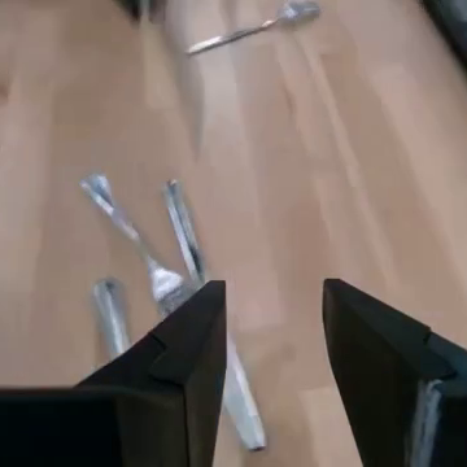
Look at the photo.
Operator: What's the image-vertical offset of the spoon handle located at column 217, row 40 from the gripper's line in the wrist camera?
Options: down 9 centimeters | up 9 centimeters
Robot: up 9 centimeters
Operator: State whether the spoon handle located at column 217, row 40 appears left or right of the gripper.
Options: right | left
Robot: left
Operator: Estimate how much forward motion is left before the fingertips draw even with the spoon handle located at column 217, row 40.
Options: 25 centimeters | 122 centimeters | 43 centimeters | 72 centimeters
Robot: 43 centimeters
